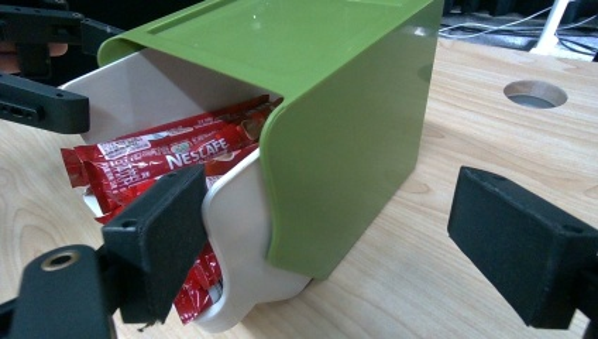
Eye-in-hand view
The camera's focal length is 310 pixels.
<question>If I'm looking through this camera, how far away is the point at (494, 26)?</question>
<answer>171.5 centimetres, roughly.</answer>
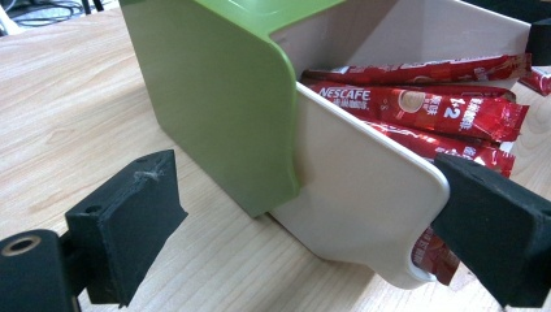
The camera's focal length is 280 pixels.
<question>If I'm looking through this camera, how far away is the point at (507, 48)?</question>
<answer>15.3 centimetres, roughly.</answer>
